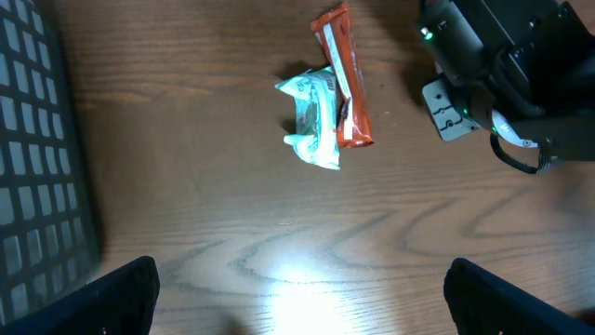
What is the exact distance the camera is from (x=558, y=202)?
1.362ft

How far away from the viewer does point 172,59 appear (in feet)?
1.203

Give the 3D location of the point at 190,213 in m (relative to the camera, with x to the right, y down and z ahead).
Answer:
(-0.134, 0.055, 0.369)

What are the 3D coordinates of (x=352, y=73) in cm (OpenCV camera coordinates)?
(6.4, -11.5, 36.7)

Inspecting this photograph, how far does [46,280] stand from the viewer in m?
0.246

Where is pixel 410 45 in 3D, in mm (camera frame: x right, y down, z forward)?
(145, -162, 395)

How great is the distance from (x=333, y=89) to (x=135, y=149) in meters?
0.247

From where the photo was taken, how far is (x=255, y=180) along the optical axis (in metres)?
0.376

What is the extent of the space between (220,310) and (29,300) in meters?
0.198

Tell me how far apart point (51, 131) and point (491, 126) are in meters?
0.396

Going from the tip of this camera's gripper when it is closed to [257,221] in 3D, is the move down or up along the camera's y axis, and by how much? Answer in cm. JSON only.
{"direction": "down", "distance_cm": 3.3}

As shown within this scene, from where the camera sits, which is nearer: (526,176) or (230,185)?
(230,185)

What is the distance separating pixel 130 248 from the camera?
362mm

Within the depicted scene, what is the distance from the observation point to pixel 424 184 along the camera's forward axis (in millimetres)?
397

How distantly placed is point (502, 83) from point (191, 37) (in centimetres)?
33.3

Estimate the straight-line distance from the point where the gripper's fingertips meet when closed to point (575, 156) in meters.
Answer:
0.186

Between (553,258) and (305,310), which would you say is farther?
(553,258)

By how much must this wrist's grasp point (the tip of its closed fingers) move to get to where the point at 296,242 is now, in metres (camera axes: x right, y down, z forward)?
(-0.004, 0.060, 0.286)

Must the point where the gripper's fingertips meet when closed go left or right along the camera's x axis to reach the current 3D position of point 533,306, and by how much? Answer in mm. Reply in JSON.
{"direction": "right", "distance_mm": 51}

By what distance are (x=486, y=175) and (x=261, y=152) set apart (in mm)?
302

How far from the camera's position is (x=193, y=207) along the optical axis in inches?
14.54

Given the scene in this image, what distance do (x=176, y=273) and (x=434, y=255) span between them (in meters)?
0.331

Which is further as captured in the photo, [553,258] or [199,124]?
[553,258]

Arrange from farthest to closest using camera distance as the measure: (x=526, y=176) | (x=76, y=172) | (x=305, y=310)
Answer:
(x=526, y=176), (x=305, y=310), (x=76, y=172)

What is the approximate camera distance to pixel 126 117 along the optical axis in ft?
1.188

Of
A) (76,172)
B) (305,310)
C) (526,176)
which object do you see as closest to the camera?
(76,172)

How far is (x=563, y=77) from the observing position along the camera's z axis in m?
0.178
